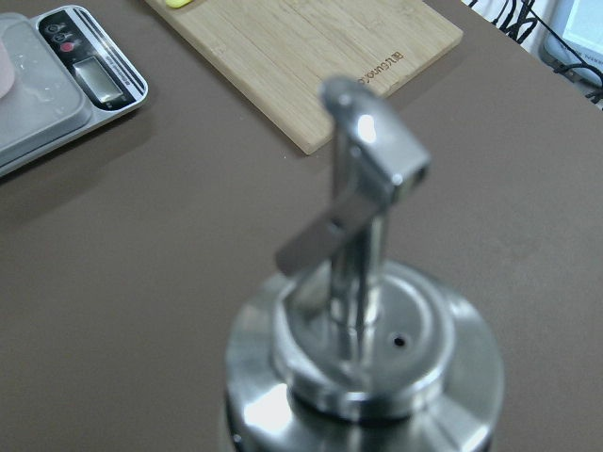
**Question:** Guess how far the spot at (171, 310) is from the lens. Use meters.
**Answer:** 0.338 m

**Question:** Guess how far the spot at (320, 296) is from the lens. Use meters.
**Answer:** 0.138 m

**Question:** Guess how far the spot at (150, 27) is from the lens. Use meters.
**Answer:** 0.462 m

